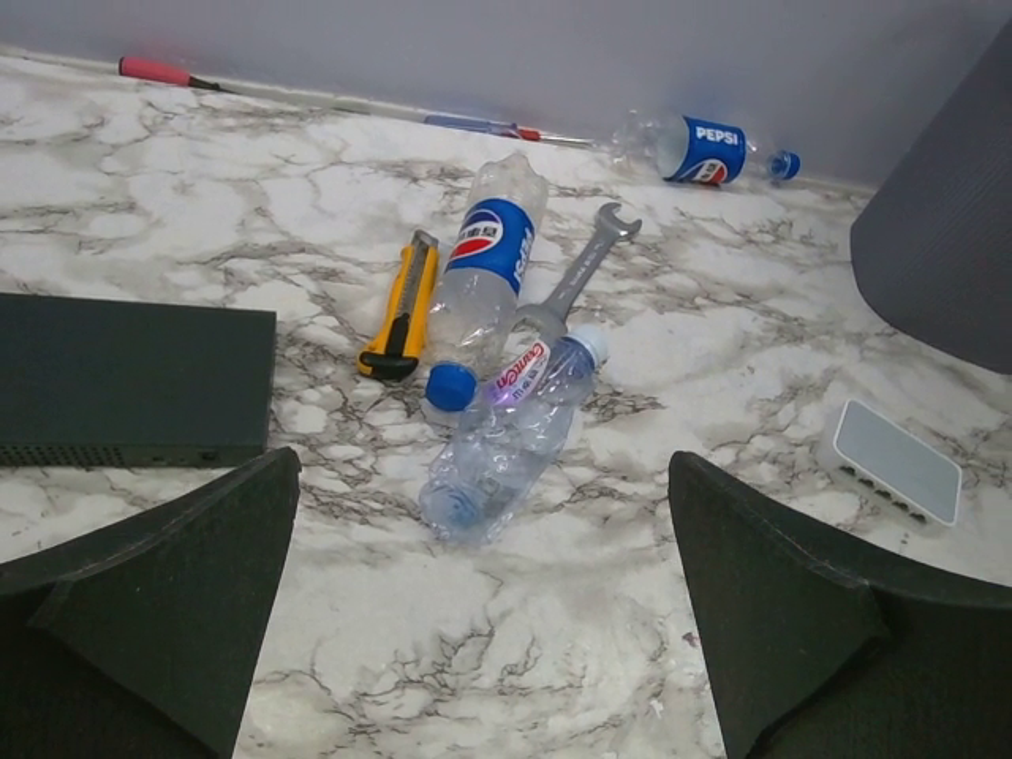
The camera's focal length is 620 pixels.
Input: The bottle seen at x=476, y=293 is the target. Which way does the small white box seen at x=870, y=454 have to move in the image to reach it, right or left? Return JSON.
Output: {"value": "left"}
Input: Is the bottle narrow enough to be grasped by fingers that can open only to 30mm? Return JSON.
Output: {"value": false}
Input: Would a person carrying the small white box seen at x=870, y=454 over to the white cap seen at x=589, y=336 have to move it toward the right or the left side of the photo? Return JSON.
Output: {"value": "left"}
Input: Should the white cap seen at x=589, y=336 go down or up in the frame in order to reach the small white box seen at x=870, y=454? Return JSON.
Output: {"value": "down"}
Input: In the displayed image, does the small white box seen at x=870, y=454 lie down or up relative to the bottle? Return JSON.
Output: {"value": "down"}
